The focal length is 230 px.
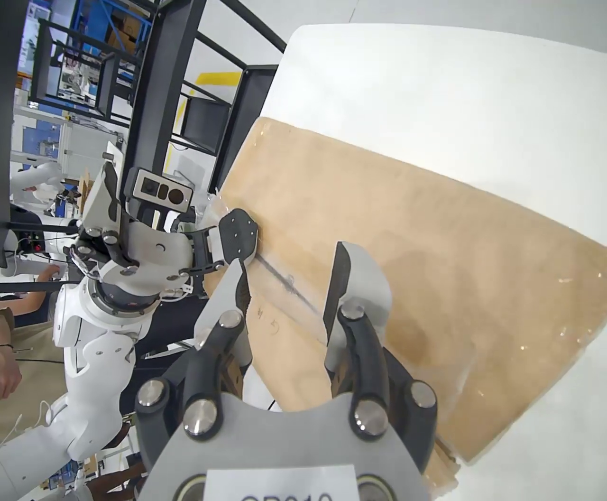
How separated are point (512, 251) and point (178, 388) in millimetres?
159

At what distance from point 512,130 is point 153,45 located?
0.906 m

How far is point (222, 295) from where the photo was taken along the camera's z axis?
3.82 inches

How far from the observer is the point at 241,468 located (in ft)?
0.162

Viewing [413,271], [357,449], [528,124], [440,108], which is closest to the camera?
[357,449]

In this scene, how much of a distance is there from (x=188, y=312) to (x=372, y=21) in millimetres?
1445

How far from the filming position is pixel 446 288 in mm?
131

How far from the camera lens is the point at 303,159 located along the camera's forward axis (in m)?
0.210

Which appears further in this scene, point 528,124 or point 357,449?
point 528,124

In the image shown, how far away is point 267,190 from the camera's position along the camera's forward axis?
237 millimetres

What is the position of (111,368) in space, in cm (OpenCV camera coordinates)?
(-22.8, 14.8, 28.2)

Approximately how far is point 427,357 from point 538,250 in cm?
8.1

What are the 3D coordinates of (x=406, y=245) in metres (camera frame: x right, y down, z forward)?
(0.072, -0.002, 0.147)

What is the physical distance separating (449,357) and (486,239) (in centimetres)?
6.9

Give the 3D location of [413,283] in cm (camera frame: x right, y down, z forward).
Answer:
(7.4, 2.2, 14.2)

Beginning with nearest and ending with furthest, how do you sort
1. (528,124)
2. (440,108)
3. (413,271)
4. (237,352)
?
(237,352) → (413,271) → (528,124) → (440,108)

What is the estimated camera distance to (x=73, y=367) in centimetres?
27.2

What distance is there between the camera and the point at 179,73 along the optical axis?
50.0 centimetres

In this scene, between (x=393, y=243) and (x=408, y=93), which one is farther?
(x=408, y=93)

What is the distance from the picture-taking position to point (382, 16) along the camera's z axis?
0.917m

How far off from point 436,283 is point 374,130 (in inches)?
11.16

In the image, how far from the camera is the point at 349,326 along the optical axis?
0.251 ft

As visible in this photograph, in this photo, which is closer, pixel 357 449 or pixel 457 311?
pixel 357 449
